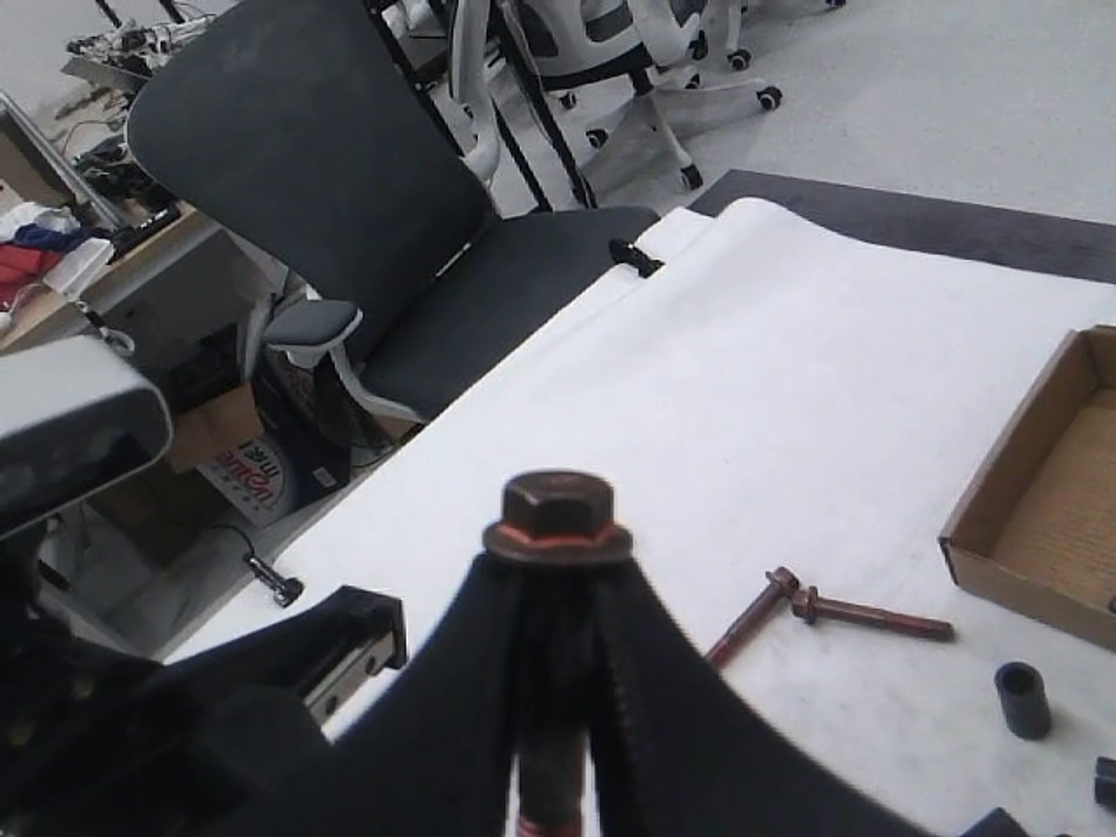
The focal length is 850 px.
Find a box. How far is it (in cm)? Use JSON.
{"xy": [1047, 506], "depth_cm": 43.0}
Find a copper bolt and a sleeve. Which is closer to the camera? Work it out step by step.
Copper bolt: pixel (555, 520), depth ≈ 10.6 cm
Sleeve: pixel (1024, 700), depth ≈ 34.5 cm
Comparison: 10.6 < 34.5
Closer to the camera: copper bolt
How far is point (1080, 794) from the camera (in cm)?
33.9
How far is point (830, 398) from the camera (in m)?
0.553
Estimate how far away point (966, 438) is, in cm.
48.5
